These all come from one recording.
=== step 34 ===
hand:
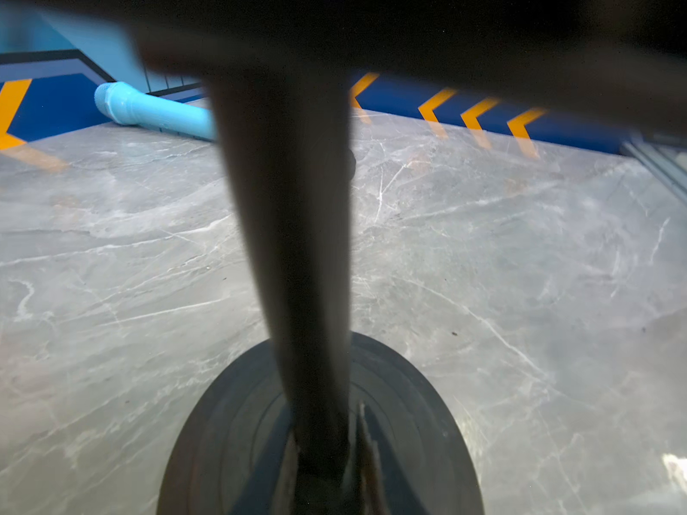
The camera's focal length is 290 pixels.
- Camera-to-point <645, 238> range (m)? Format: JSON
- {"result_m": 0.276}
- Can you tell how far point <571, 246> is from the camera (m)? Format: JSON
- {"result_m": 0.255}
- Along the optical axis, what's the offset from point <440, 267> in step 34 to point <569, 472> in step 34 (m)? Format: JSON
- {"result_m": -0.092}
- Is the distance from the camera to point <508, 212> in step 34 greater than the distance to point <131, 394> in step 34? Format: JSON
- {"result": true}
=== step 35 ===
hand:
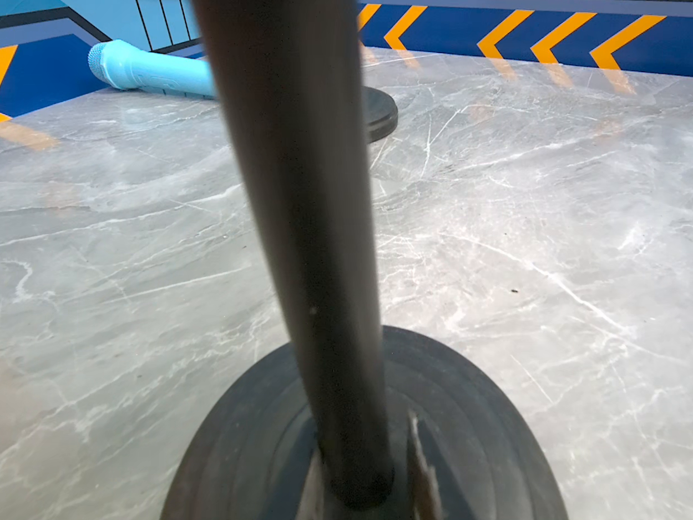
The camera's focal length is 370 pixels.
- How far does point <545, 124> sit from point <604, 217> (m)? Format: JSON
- {"result_m": 0.141}
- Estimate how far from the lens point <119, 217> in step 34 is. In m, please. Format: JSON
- {"result_m": 0.225}
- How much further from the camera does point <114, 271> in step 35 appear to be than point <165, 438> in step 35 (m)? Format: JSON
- {"result_m": 0.066}
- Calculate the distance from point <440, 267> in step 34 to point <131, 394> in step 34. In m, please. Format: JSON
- {"result_m": 0.197}
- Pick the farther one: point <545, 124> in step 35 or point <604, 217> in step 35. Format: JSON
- {"result": "point <545, 124> in step 35"}
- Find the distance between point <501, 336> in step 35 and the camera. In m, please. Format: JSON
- {"result_m": 0.162}
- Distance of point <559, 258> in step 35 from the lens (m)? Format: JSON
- {"result_m": 0.196}
